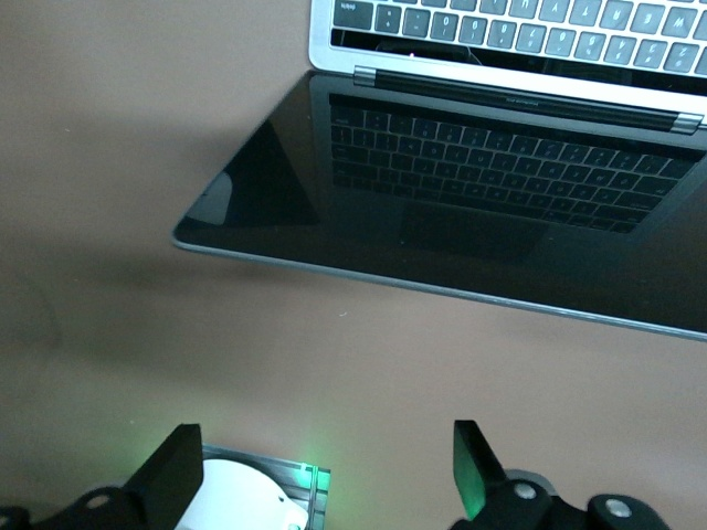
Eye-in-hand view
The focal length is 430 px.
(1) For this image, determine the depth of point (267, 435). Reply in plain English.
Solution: Point (267, 435) sits about 18.7 inches away.
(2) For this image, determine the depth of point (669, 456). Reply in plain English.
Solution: Point (669, 456) sits about 16.1 inches away.
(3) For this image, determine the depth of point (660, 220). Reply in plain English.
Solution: Point (660, 220) sits about 7.7 inches away.
